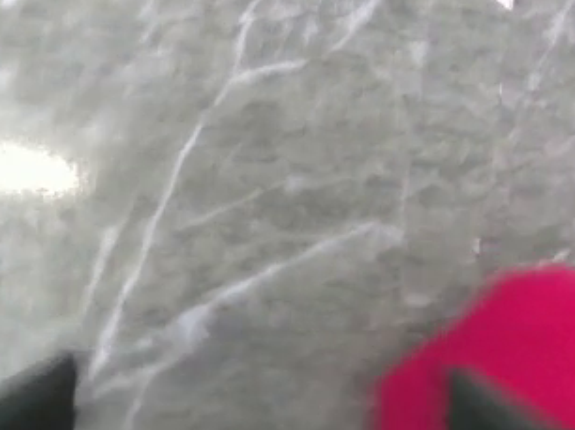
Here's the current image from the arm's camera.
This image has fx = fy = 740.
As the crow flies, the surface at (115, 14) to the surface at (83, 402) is 14.1cm.
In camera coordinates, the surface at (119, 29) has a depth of 27.2cm.
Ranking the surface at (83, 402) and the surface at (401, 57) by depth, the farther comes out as the surface at (401, 57).
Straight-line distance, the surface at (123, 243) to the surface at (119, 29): 7.7cm.
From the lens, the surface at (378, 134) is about 29.7cm away.
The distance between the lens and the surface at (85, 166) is 26.6cm.
